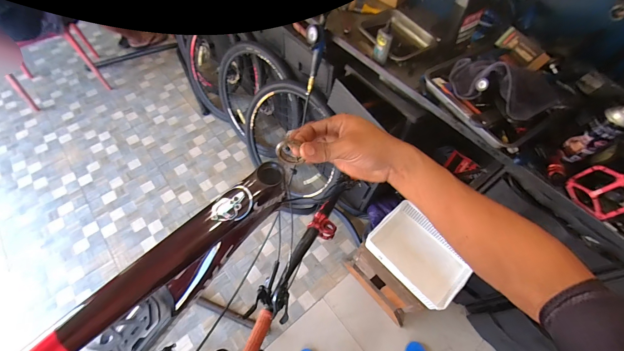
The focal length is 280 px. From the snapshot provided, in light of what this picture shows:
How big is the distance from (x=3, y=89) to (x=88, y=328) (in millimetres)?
2625

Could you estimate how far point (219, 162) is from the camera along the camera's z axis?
5.667 feet

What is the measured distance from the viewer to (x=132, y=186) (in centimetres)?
160.8

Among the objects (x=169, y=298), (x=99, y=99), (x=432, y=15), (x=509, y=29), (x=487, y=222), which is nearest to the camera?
(x=487, y=222)

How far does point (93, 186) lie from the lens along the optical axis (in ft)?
5.24

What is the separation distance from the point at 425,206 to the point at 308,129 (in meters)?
0.18

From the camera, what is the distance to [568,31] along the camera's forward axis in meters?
0.79

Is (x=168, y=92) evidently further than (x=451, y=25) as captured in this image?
Yes

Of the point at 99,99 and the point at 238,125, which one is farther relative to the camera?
the point at 99,99

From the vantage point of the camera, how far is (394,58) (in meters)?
0.92

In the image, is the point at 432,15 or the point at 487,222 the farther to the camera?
the point at 432,15

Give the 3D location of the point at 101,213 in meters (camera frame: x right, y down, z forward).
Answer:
(-1.147, 0.207, 1.507)

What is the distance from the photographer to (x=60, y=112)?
1.88m

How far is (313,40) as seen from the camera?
98.2cm

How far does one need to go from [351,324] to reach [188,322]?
2.424ft

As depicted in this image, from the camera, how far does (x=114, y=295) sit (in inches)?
14.29

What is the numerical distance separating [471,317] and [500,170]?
0.85m

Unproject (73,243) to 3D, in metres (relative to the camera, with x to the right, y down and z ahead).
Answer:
(-1.228, 0.350, 1.421)

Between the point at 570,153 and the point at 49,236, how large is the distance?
2176 mm

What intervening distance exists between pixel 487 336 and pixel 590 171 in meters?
0.93

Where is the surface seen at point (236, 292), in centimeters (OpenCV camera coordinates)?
(-36.3, 55.8, 132.3)

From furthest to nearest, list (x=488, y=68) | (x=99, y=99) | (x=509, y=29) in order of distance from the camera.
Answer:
(x=99, y=99), (x=509, y=29), (x=488, y=68)

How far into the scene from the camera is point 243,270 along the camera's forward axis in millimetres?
1382
